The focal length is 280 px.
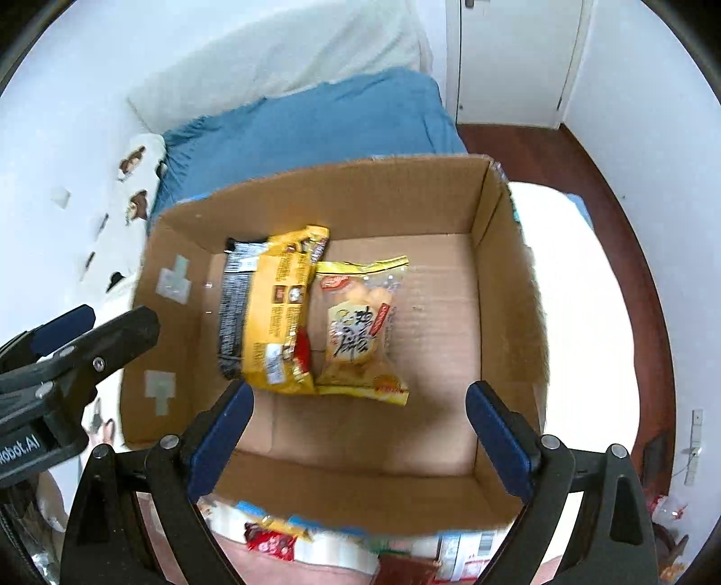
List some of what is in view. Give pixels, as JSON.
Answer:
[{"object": "black pack", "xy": [233, 310]}, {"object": "box", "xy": [509, 315]}]

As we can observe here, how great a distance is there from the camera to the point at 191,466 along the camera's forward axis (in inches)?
2.15
